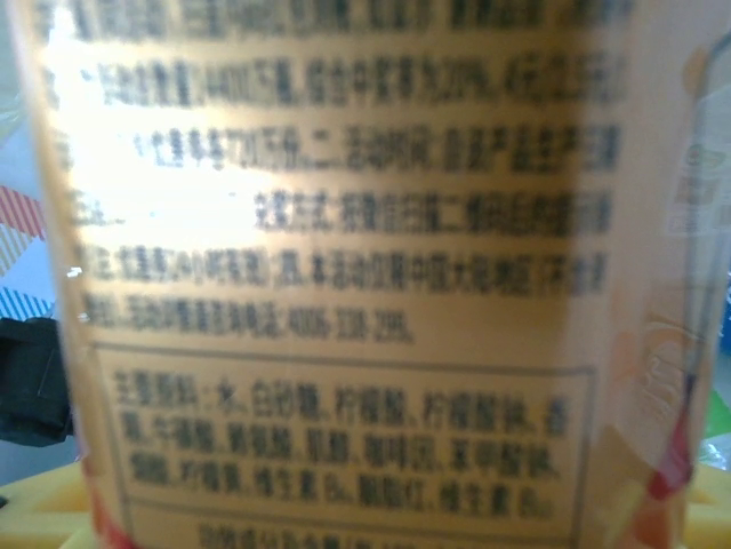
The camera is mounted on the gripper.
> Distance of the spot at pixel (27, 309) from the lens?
The z-distance from the camera to the spot at pixel (27, 309) is 632mm.
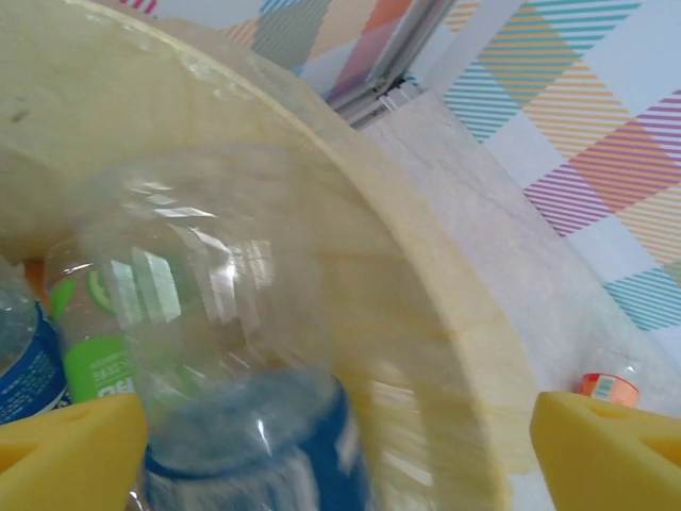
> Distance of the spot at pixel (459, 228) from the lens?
The z-distance from the camera to the spot at pixel (459, 228) is 524mm.
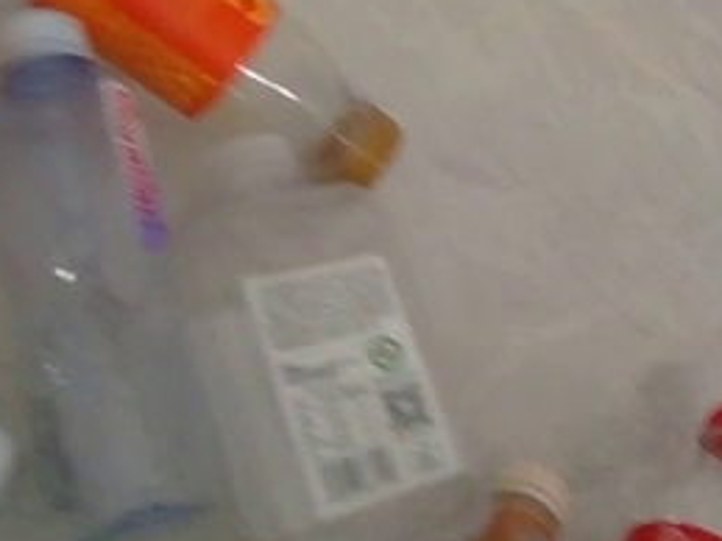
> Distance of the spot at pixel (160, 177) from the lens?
The z-distance from the camera to the spot at pixel (160, 177) is 394mm.
